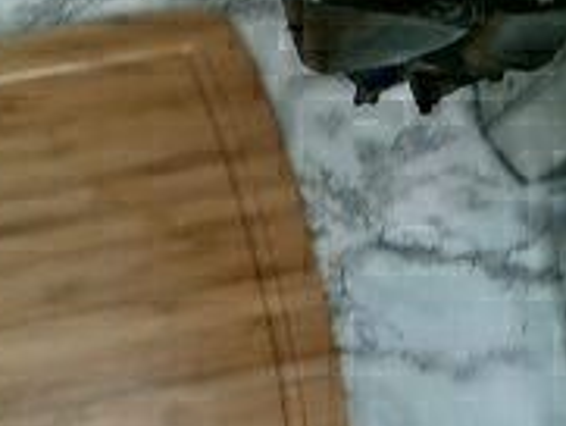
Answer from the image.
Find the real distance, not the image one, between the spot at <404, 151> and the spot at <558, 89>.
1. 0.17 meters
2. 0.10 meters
2

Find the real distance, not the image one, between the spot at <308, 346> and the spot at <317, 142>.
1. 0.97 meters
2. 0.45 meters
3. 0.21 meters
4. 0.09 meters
4

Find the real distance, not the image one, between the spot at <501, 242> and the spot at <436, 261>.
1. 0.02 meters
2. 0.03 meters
2

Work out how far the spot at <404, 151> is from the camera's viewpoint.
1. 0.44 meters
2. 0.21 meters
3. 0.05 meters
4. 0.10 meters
1

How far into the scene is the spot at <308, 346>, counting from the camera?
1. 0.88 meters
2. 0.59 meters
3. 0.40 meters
3

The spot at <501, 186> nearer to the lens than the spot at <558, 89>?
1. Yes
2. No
2

